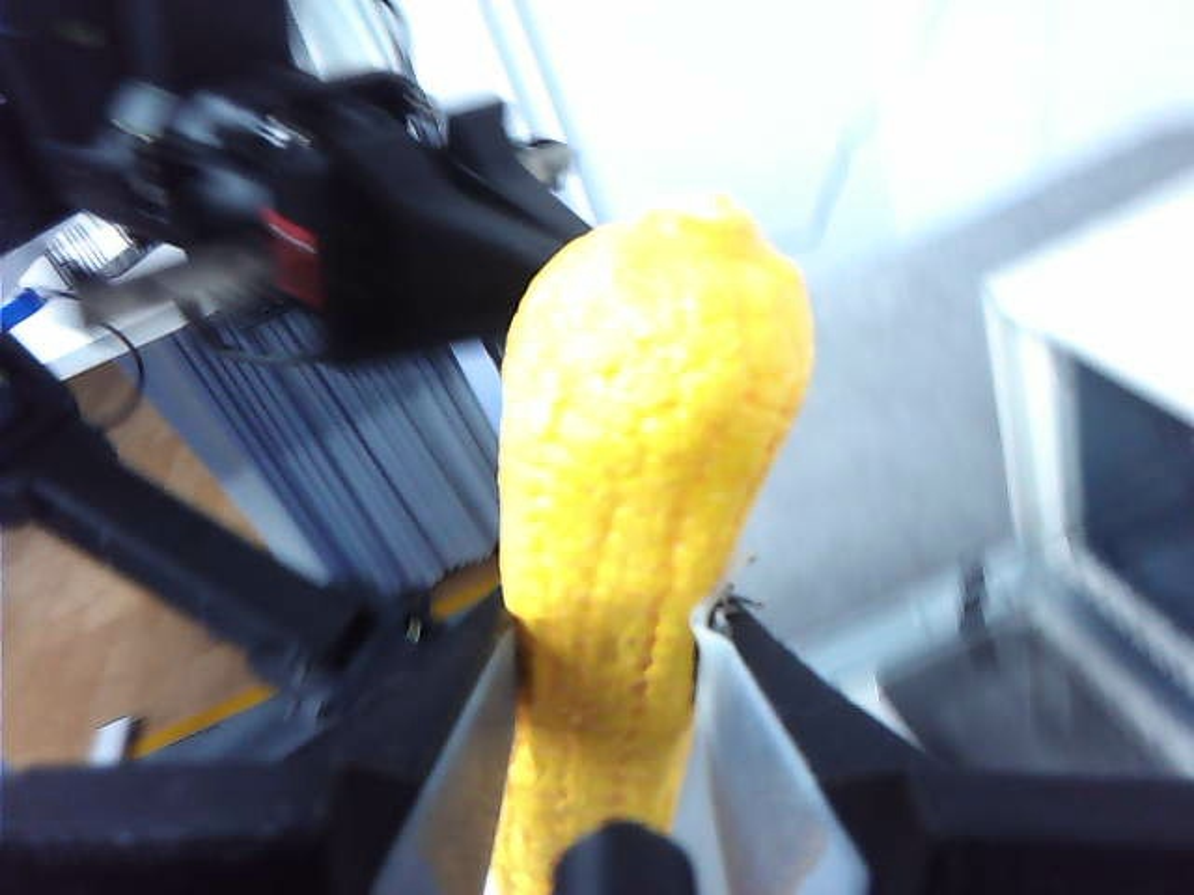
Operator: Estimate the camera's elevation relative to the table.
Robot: 435 mm
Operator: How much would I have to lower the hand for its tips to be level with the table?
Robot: 340 mm
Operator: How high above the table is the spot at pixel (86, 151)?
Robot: 413 mm
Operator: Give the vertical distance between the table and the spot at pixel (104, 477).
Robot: 246 mm
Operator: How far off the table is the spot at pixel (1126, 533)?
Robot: 55 mm
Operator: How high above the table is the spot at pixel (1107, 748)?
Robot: 0 mm
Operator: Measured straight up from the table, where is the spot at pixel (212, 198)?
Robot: 393 mm
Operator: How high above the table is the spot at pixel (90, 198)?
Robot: 401 mm
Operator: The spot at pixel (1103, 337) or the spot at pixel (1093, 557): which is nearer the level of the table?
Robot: the spot at pixel (1093, 557)
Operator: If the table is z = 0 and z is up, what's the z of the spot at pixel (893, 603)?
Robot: 0 mm
